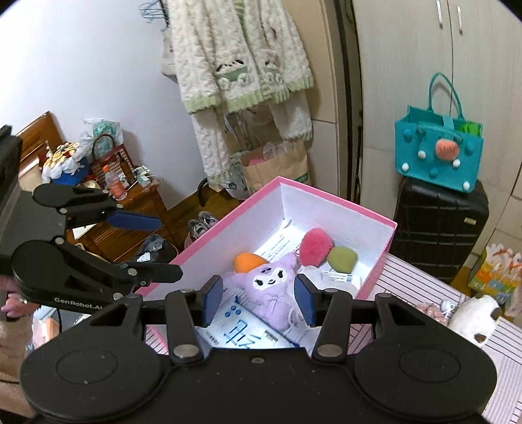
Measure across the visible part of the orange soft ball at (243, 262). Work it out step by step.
True size ~ 4.4 cm
Endpoints: (233, 268), (259, 255)
Size in pixels = sqrt((259 - 233)**2 + (268 - 255)**2) = 29 px
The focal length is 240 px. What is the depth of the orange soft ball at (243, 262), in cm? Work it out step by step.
Depth = focal length * true size / size in pixels = 240 * 4.4 / 29 = 36.4 cm
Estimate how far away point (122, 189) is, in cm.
97.4
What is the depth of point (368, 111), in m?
0.807
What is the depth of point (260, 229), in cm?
41.2
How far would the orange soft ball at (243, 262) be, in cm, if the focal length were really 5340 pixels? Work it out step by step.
Depth = focal length * true size / size in pixels = 5340 * 4.4 / 29 = 810.2 cm
